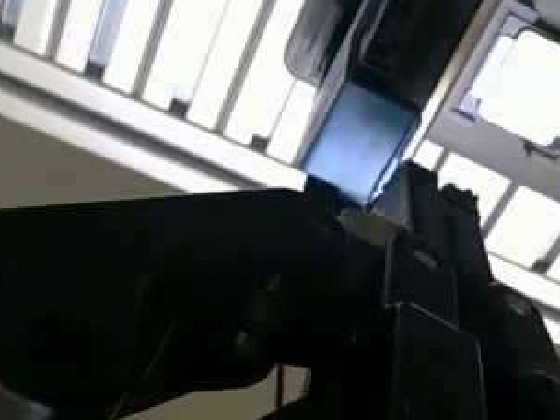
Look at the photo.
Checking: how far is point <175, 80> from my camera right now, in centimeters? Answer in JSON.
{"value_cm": 35}
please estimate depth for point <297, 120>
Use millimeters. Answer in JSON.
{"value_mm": 348}
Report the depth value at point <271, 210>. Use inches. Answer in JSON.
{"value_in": 4}
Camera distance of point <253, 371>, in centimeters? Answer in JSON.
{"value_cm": 10}
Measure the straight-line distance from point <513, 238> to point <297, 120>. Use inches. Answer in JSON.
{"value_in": 5}
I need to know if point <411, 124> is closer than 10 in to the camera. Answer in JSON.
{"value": true}
